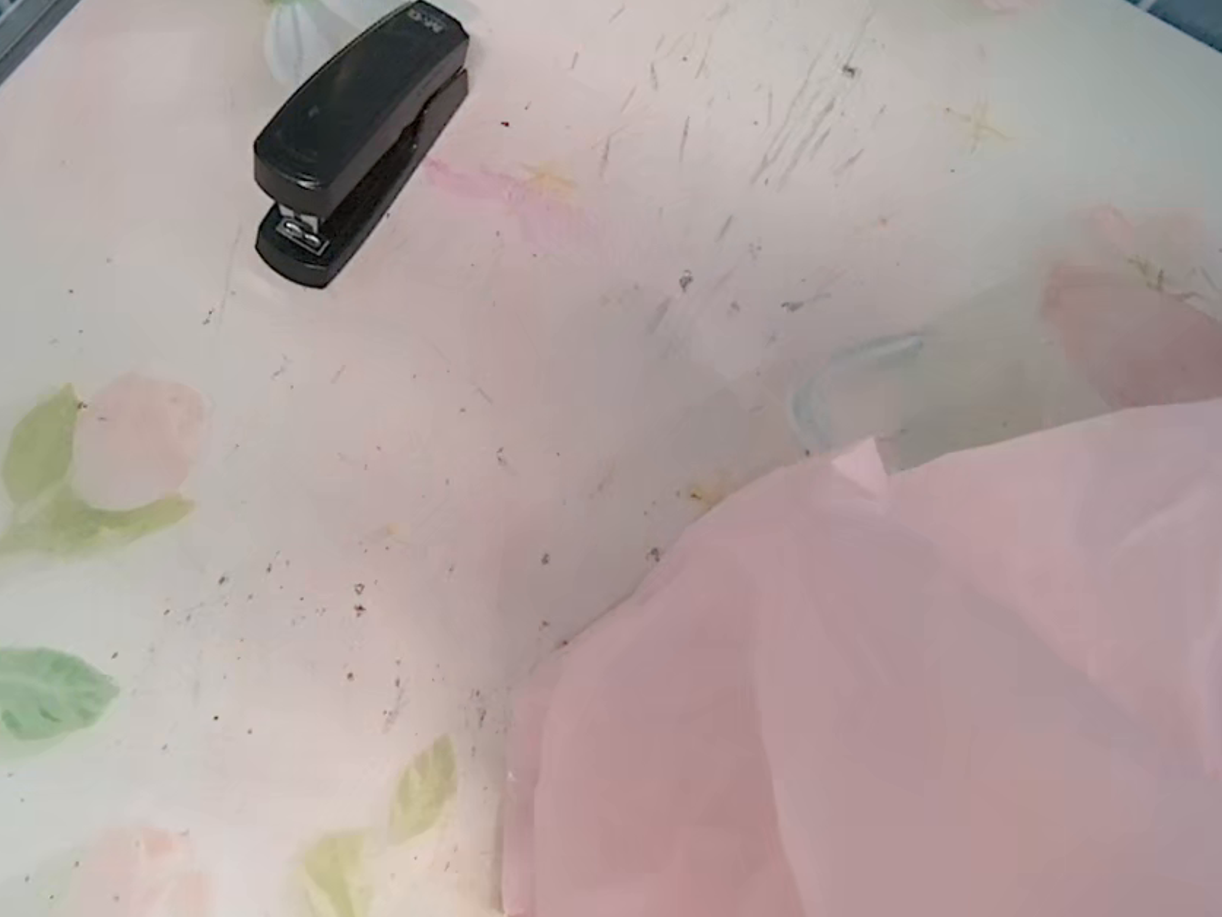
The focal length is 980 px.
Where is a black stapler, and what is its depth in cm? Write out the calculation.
Pixel: (361, 143)
Opposite edges: (262, 258), (442, 7)
Size in pixels = √((442 - 262)² + (258 - 7)²) = 309 px
True size ≈ 10.8 cm
Depth = focal length · true size / size in pixels = 980 · 10.8 / 309 = 34.3 cm
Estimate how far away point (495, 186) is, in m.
0.38
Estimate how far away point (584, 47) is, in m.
0.41
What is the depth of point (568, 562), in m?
0.33
